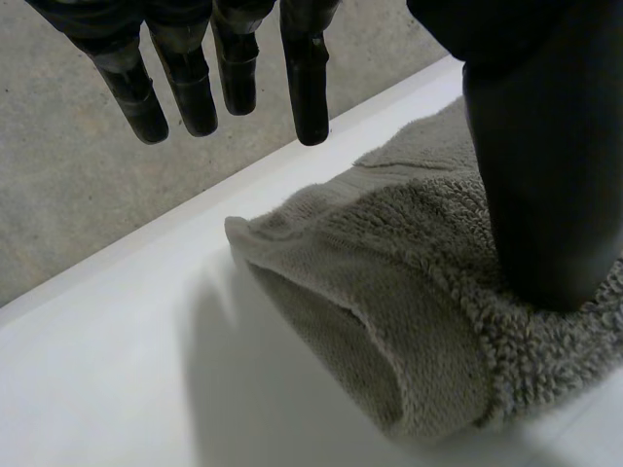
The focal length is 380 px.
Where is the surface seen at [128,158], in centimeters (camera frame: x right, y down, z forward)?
(-25.2, -10.8, 52.0)

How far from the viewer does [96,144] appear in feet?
1.646

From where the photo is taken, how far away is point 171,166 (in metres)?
0.543

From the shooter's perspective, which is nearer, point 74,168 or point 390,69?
point 74,168

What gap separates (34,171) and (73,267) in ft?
0.431

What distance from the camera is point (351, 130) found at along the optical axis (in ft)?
1.744

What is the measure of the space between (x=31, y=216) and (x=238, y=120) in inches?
11.88

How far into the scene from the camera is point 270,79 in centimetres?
57.1

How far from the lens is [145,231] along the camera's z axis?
20.36 inches

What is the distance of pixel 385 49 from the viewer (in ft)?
2.073

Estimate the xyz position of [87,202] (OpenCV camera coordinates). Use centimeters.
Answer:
(-30.4, -4.6, 51.2)

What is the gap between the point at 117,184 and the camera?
0.521 meters

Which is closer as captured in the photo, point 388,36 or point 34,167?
point 34,167

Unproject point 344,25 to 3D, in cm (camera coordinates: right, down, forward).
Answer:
(5.0, -33.2, 59.6)

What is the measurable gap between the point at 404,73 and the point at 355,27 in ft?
0.375

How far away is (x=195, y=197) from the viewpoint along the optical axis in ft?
1.833

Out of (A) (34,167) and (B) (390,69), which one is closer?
(A) (34,167)

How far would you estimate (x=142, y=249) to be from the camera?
45.8 cm

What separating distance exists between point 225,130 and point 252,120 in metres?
0.044

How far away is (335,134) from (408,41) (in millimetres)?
248

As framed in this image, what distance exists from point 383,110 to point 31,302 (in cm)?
52.3
